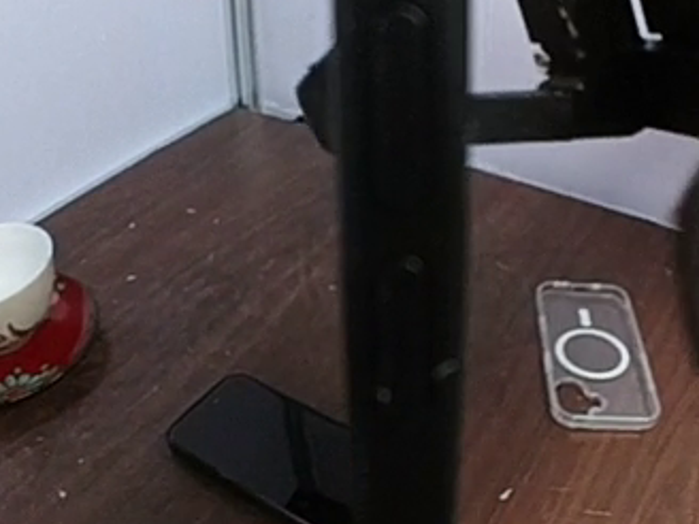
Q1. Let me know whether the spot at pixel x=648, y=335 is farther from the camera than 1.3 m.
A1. No.

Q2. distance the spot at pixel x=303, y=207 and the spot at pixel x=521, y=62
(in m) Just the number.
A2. 0.273

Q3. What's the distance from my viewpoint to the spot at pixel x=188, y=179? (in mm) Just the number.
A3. 736

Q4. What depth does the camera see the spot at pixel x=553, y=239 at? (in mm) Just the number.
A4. 628

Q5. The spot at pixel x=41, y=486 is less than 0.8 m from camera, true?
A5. Yes.

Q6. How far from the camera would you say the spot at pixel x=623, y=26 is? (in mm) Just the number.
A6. 143

